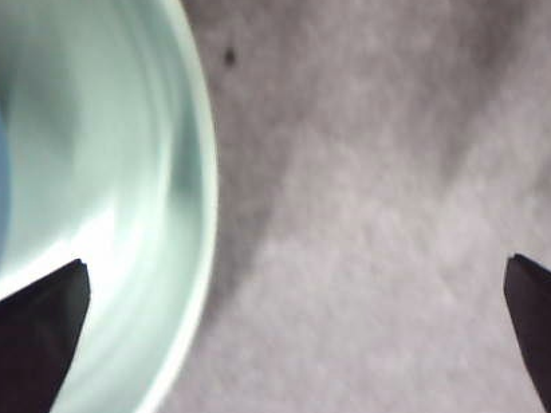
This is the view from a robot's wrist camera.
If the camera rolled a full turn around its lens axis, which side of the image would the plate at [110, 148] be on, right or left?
left
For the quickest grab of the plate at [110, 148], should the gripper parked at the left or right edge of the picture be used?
left
